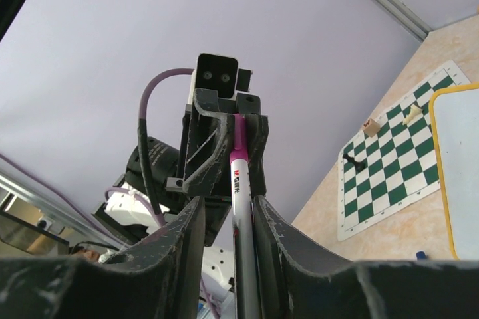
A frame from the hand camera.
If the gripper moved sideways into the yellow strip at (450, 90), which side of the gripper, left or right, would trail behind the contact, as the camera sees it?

left

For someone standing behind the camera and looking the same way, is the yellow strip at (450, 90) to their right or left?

right

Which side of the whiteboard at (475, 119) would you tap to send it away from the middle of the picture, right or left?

left

